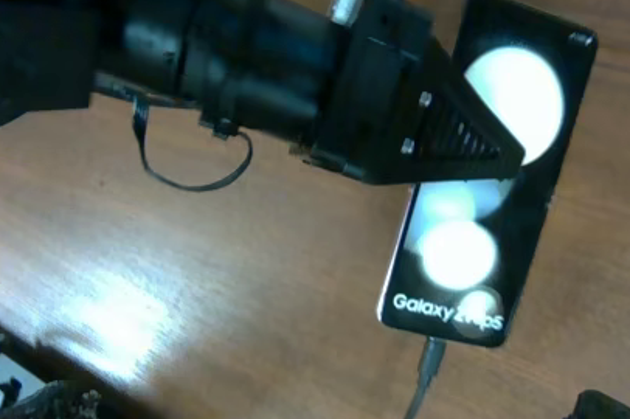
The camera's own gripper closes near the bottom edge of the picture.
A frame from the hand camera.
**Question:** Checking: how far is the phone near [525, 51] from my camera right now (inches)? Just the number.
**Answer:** 9.9

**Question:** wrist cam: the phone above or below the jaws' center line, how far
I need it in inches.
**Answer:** up 1.8

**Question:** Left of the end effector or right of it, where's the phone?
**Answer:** right

